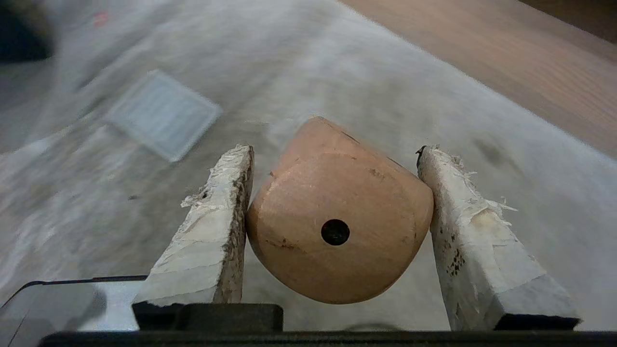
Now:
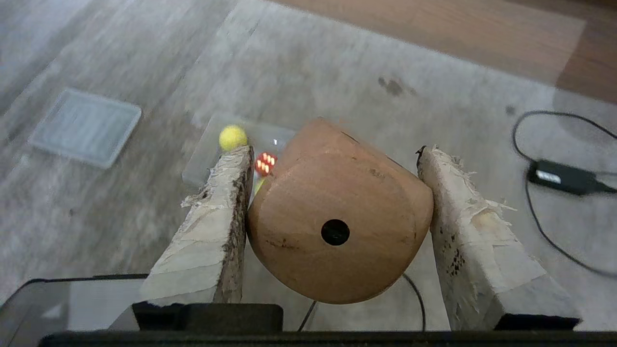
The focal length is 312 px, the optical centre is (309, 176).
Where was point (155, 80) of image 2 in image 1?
[239, 81]
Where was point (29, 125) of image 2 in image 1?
[112, 97]
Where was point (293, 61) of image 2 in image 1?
[385, 95]
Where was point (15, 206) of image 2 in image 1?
[83, 176]
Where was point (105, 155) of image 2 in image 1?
[175, 147]
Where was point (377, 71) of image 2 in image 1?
[476, 128]
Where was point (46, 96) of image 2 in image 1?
[133, 72]
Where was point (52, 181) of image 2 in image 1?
[120, 161]
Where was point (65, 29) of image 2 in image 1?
[164, 7]
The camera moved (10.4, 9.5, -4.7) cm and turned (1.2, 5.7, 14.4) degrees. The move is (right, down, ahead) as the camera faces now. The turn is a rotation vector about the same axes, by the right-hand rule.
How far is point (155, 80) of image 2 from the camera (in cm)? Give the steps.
Same point in image 1: (239, 81)
Lens distortion: small
Without the rotation = (239, 81) rotated by (-1.2, -5.7, -14.4) degrees = (185, 110)
Disparity in x = 185 - 155 = 30 px
Pixels from centre = 185 - 309 = -124 px
Depth = (focal length · move right - pixels from centre · move ahead) / disparity = (312 · 10.4 - (-124) · (-4.7)) / 30 = (3244.8 - 582.8) / 30 = 2662 / 30 = 88.7 cm
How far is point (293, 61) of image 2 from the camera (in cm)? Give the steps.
Same point in image 1: (385, 95)
Lens distortion: small
Without the rotation = (385, 95) rotated by (-1.2, -5.7, -14.4) degrees = (332, 91)
Disparity in x = 332 - 293 = 39 px
Pixels from centre = 332 - 309 = 23 px
Depth = (focal length · move right - pixels from centre · move ahead) / disparity = (312 · 10.4 - 23 · (-4.7)) / 39 = (3244.8 - (-108.1)) / 39 = 3352.9 / 39 = 86.0 cm
